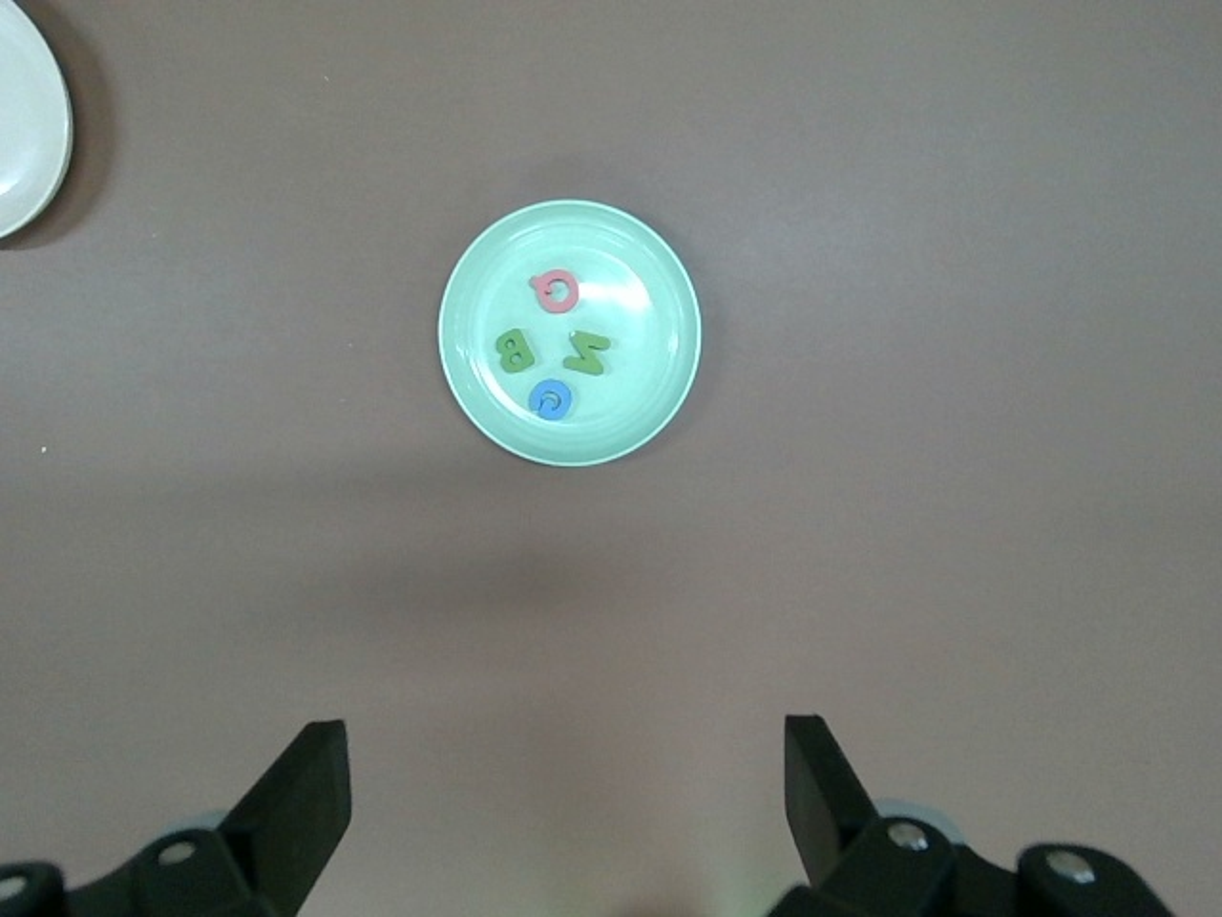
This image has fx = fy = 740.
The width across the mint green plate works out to 19.7 centimetres.
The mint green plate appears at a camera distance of 58.2 centimetres.
